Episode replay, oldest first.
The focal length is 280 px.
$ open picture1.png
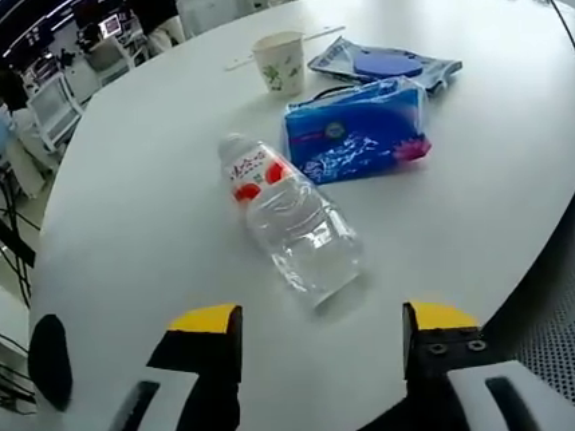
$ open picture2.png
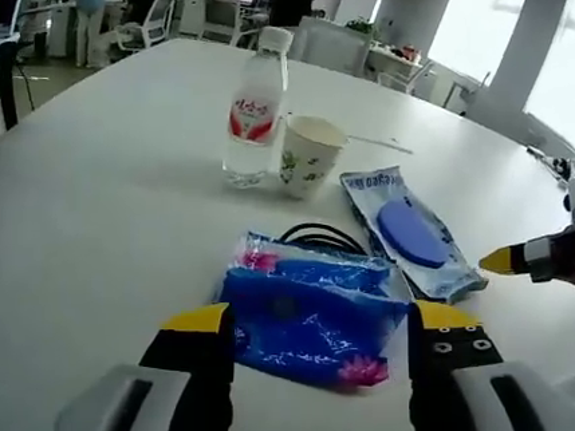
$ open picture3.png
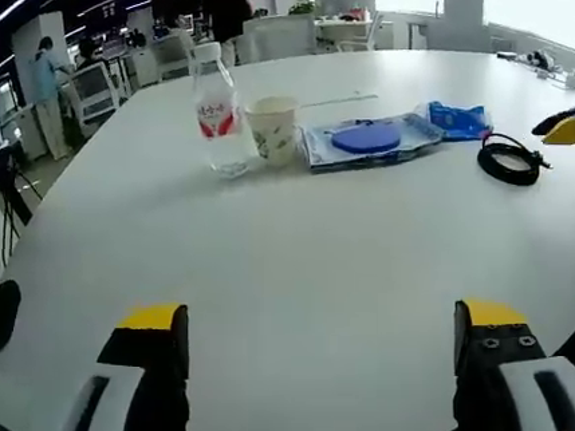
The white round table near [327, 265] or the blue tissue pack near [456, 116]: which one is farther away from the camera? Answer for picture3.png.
the blue tissue pack
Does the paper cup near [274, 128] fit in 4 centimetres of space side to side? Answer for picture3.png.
nope
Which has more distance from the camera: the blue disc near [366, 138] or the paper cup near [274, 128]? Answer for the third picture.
the blue disc
